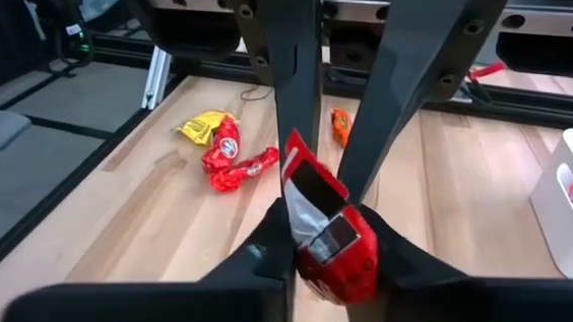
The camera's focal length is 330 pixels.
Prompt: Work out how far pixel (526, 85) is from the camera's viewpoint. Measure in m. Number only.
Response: 0.546

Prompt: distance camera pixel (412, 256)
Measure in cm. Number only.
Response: 6.8

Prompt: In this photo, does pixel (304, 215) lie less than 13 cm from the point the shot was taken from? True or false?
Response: True.

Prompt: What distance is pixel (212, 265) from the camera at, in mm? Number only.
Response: 290

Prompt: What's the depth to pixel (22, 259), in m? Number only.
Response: 0.288

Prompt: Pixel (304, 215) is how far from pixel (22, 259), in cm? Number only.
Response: 32.3

